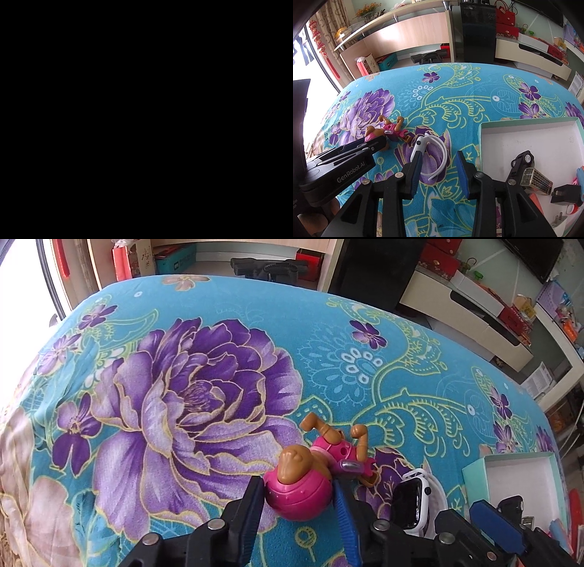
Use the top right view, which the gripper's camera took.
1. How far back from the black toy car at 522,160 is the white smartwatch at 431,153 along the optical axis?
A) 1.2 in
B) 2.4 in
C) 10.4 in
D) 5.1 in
B
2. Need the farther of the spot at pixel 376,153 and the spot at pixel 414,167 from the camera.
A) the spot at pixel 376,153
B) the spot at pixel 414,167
A
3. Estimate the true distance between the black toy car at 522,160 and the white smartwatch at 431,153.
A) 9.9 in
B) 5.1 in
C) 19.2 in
B
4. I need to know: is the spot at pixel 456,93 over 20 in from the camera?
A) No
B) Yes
A
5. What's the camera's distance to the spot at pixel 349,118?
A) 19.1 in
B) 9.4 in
B
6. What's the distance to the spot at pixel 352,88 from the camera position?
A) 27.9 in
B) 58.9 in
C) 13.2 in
C
